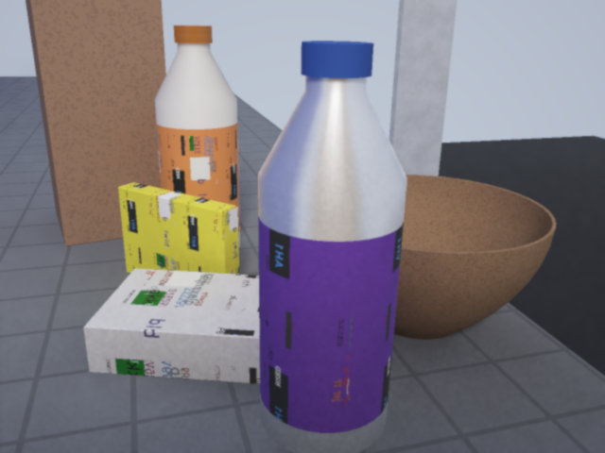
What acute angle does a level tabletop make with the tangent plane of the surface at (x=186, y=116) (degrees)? 90 degrees
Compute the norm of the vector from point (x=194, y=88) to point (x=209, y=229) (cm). 12 cm
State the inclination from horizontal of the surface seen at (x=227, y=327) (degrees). 0 degrees
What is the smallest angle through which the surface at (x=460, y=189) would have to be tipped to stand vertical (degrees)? 4 degrees
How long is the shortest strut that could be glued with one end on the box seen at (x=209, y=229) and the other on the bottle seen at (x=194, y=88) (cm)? 3 cm
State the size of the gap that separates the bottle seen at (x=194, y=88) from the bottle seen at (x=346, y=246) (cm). 18 cm
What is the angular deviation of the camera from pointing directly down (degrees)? 69 degrees
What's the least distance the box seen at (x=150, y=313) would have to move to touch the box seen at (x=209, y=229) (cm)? 1 cm
